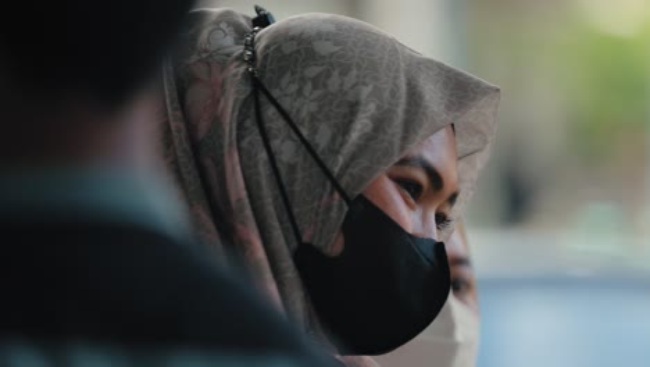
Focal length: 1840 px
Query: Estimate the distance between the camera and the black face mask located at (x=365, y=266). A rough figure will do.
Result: 135 cm
